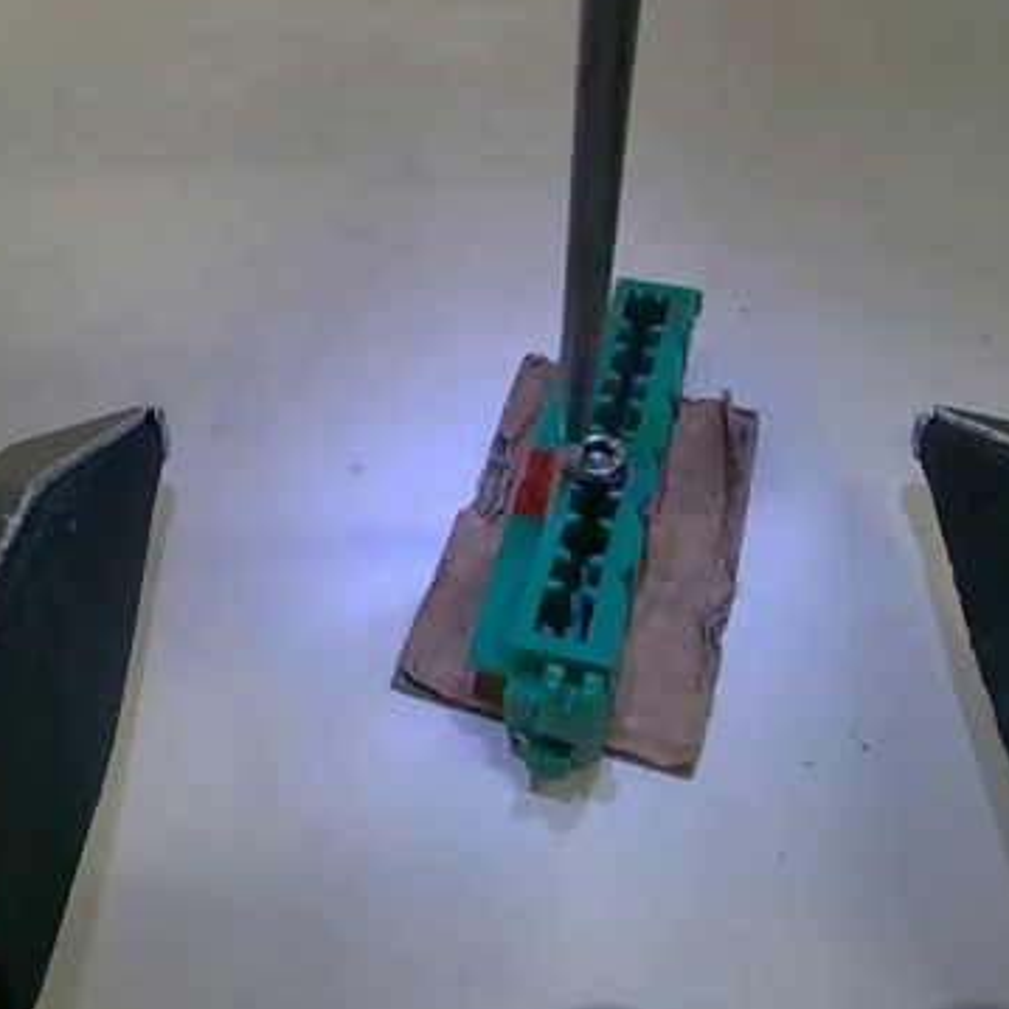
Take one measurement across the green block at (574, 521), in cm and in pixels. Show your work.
Physical size ≈ 4.6 cm
Endpoints: (523, 756), (627, 278)
Size in pixels = √((627 - 523)² + (756 - 278)²) = 489 px
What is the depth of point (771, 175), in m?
0.140
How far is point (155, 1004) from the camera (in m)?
0.081
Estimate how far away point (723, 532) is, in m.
0.105
